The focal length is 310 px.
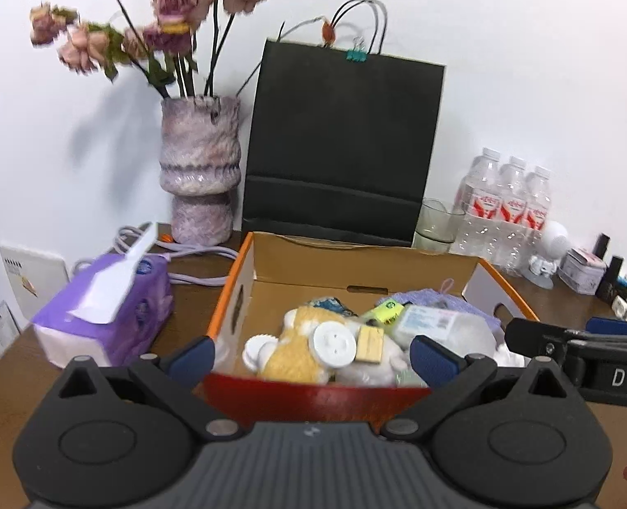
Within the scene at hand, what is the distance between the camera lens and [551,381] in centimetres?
6.8

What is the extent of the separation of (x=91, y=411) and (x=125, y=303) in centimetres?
21.5

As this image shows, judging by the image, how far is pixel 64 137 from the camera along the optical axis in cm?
51.4

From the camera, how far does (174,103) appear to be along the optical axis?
37.1 cm

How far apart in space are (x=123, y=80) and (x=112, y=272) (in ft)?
1.59

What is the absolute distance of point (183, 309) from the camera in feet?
1.14

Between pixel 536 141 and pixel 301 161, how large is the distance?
0.47 m

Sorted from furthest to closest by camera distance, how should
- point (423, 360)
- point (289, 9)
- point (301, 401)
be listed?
point (289, 9), point (301, 401), point (423, 360)

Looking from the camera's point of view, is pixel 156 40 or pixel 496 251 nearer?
pixel 156 40

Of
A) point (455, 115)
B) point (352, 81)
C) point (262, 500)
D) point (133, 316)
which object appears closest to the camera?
point (262, 500)

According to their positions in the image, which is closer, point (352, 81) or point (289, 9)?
point (352, 81)

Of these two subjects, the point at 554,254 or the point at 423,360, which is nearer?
the point at 423,360

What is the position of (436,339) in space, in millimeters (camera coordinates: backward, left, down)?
(-236, -103, 71)

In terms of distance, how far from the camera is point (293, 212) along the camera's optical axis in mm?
449

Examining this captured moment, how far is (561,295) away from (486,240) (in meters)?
0.23

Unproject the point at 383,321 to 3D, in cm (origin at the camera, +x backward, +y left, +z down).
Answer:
(-32.5, -7.7, 7.3)

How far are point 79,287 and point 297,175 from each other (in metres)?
0.32

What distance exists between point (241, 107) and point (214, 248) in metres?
0.25

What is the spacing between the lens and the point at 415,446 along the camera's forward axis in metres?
0.05

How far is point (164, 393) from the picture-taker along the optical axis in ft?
0.23

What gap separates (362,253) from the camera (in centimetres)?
40.3

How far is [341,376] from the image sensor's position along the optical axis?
0.24 metres

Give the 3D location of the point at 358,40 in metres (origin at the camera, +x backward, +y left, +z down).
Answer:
(-0.425, -0.076, -0.363)
